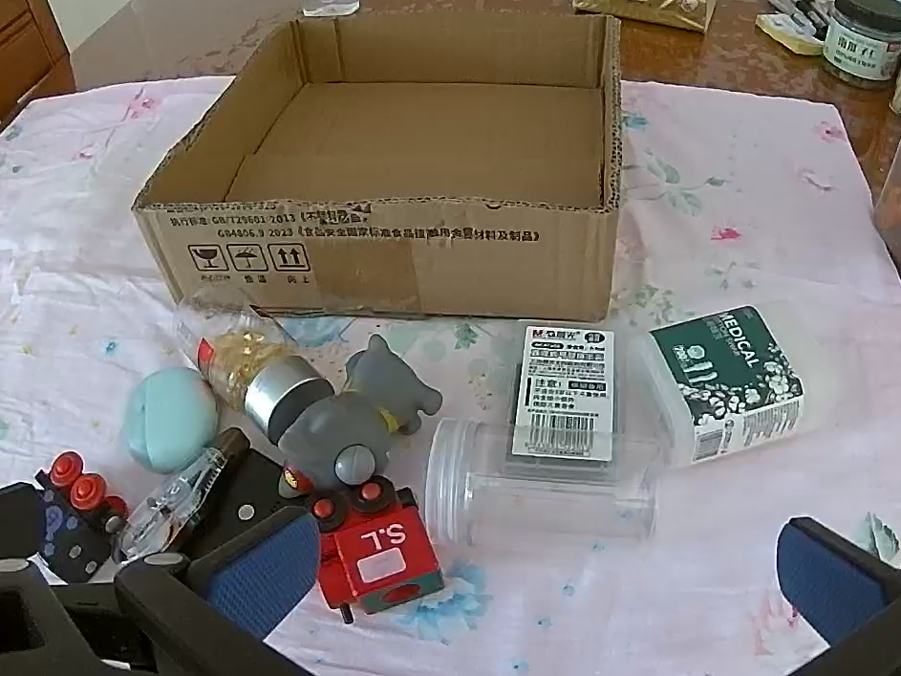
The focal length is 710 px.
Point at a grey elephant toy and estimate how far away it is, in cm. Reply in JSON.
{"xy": [337, 442], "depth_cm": 27.3}
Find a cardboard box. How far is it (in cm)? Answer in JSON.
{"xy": [380, 162], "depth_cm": 44.9}
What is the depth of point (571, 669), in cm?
26.1
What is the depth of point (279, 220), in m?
0.324
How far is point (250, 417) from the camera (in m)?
0.303
